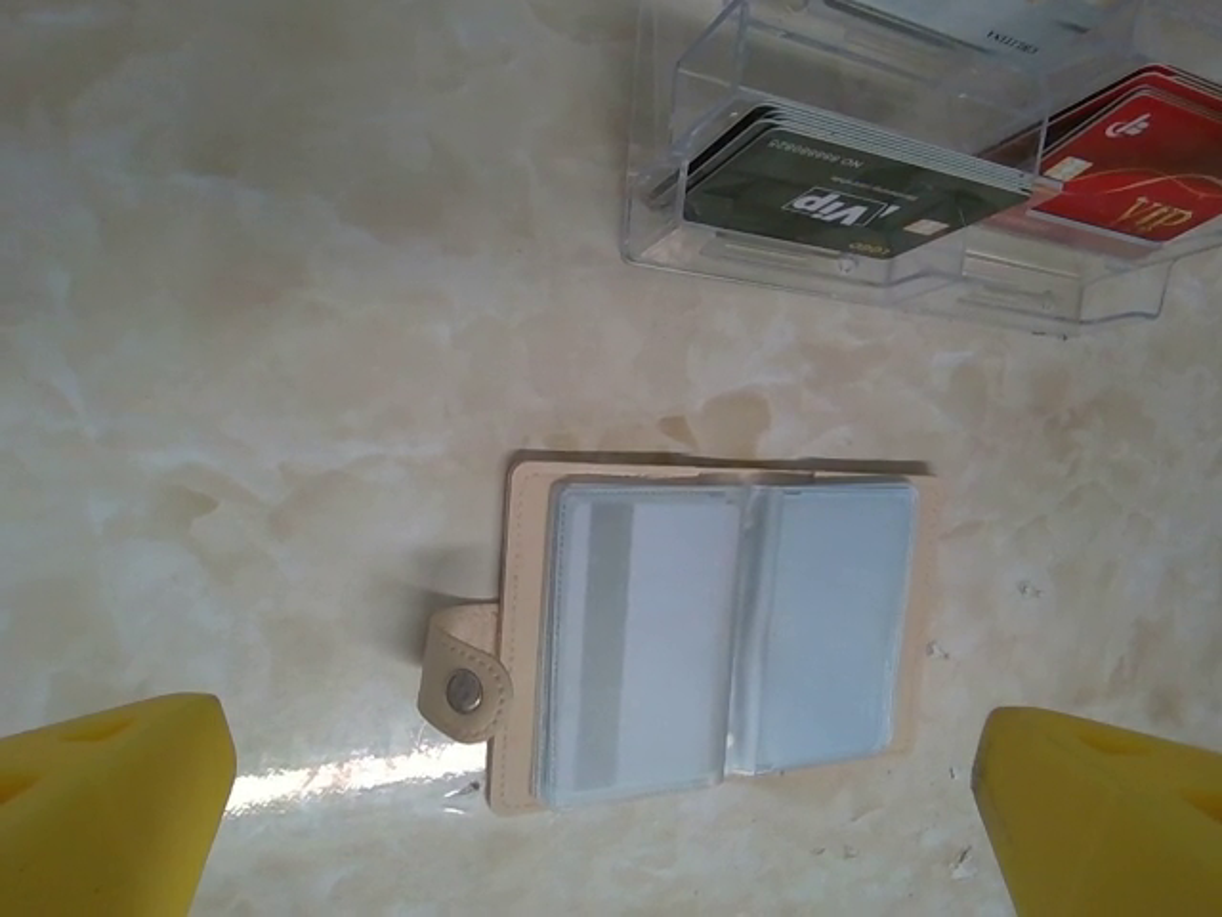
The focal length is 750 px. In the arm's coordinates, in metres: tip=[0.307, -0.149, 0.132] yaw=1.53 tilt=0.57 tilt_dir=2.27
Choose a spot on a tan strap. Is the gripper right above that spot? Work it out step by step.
Tan strap: at (464, 682)
Going straight down, the gripper lands at: (414, 556)
Error right in the picture ~ 0.005 m
Error up in the picture ~ -0.025 m
Picture right, in the arm's axes = (cos(yaw), sin(yaw)) = (cos(1.53), sin(1.53)) = (0.041, 0.999)
Picture up, in the arm's axes = (-sin(yaw), cos(yaw)) = (-0.999, 0.041)
Move = error right * picture right + error up * picture up = 0.005 * (0.041, 0.999) + (-0.025) * (-0.999, 0.041) = (0.025, 0.004) m
Target = tip + move = (0.307, -0.149) + (0.025, 0.004) = (0.332, -0.145) m
Distance to move = sqrt(0.025**2 + 0.004**2) = 0.025 m
Lined up (within 0.02 m)? 0.025 >= 0.02, so no
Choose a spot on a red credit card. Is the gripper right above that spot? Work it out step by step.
Red credit card: at (1138, 170)
Going straight down, the gripper lands at: (414, 556)
Error right in the picture ~ 0.196 m
Error up in the picture ~ 0.110 m
Picture right, in the arm's axes = (cos(yaw), sin(yaw)) = (cos(1.53), sin(1.53)) = (0.041, 0.999)
Picture up, in the arm's axes = (-sin(yaw), cos(yaw)) = (-0.999, 0.041)
Move = error right * picture right + error up * picture up = 0.196 * (0.041, 0.999) + 0.110 * (-0.999, 0.041) = (-0.102, 0.200) m
Target = tip + move = (0.307, -0.149) + (-0.102, 0.200) = (0.205, 0.051) m
Distance to move = sqrt((-0.102)**2 + 0.200**2) = 0.225 m
Lined up (within 0.02 m)? 0.225 >= 0.02, so no
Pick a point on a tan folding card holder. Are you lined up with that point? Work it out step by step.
Tan folding card holder: at (701, 621)
Going straight down, the gripper lands at: (414, 556)
Error right in the picture ~ 0.084 m
Error up in the picture ~ -0.025 m
Picture right, in the arm's axes = (cos(yaw), sin(yaw)) = (cos(1.53), sin(1.53)) = (0.041, 0.999)
Picture up, in the arm's axes = (-sin(yaw), cos(yaw)) = (-0.999, 0.041)
Move = error right * picture right + error up * picture up = 0.084 * (0.041, 0.999) + (-0.025) * (-0.999, 0.041) = (0.028, 0.083) m
Target = tip + move = (0.307, -0.149) + (0.028, 0.083) = (0.335, -0.066) m
Distance to move = sqrt(0.028**2 + 0.083**2) = 0.088 m
Lined up (within 0.02 m)? 0.088 >= 0.02, so no
